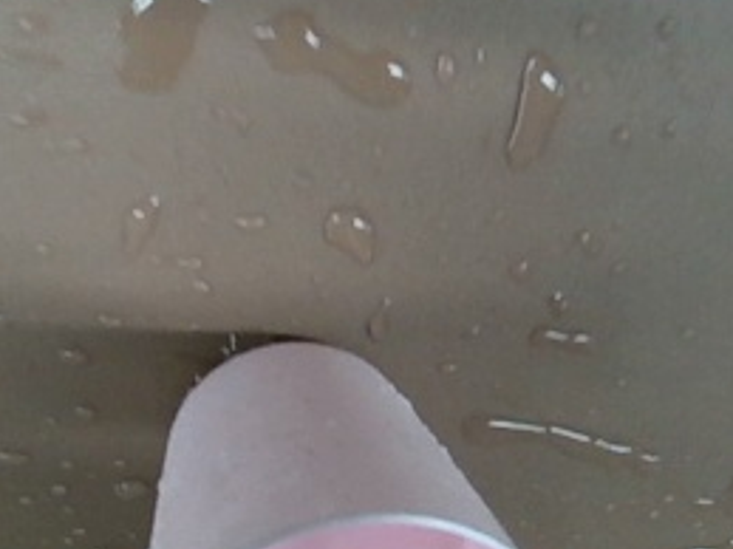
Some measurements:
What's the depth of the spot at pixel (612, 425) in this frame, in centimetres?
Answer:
Approximately 28.6 cm.
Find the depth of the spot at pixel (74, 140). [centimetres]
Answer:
That's 22.7 cm.
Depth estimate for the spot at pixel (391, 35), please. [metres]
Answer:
Depth: 0.232 m.
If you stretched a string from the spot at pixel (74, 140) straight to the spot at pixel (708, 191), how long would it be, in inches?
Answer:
Best guess: 5.8 in.
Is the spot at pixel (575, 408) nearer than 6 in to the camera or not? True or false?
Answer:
false
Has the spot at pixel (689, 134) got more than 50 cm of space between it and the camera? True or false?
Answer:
false
